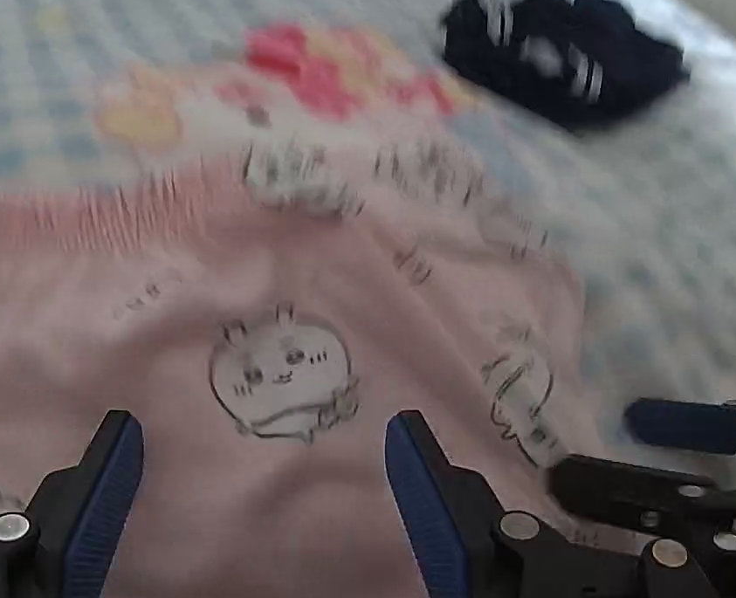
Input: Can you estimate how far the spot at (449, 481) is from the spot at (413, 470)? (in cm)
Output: 1.0 cm.
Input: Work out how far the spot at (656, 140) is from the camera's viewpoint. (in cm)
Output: 32.7 cm.
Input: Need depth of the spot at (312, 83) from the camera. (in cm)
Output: 27.3 cm.
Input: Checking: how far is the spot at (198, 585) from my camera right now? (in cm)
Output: 9.8 cm.
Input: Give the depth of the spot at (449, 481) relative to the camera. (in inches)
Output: 3.6 in.
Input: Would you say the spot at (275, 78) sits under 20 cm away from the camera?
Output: Nope.
